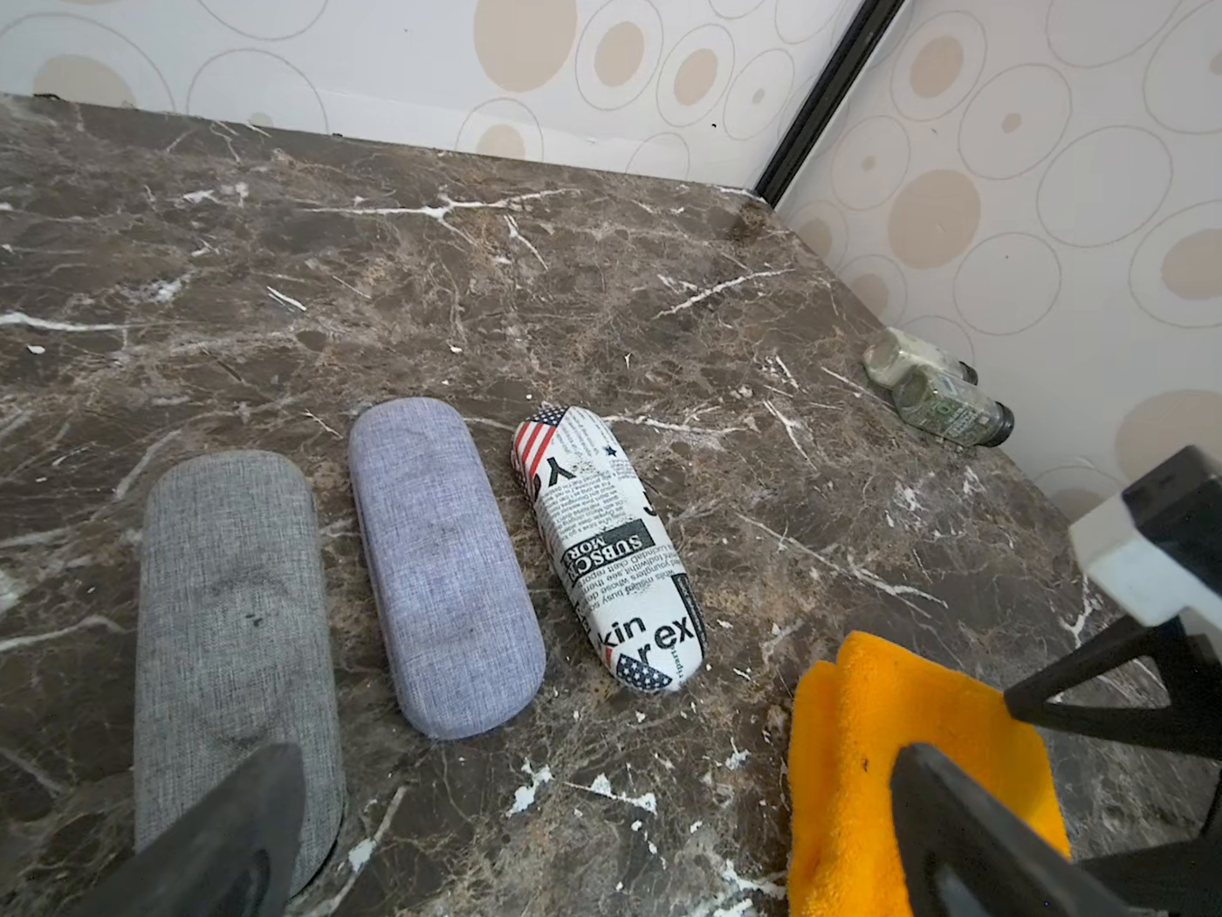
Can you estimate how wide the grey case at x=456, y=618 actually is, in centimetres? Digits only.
6.0
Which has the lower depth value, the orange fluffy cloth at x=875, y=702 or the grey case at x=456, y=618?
grey case
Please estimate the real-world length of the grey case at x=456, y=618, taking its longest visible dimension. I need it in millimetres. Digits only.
156
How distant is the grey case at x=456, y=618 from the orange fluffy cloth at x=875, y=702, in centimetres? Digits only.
20.2
